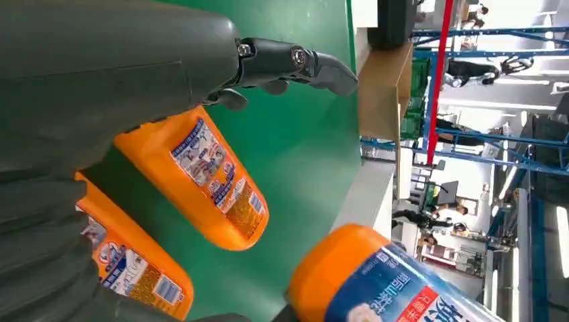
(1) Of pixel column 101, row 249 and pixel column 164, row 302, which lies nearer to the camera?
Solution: Pixel column 101, row 249
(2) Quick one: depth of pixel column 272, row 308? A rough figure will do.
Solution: Around 56 centimetres
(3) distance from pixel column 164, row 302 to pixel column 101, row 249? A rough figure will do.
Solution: Around 8 centimetres
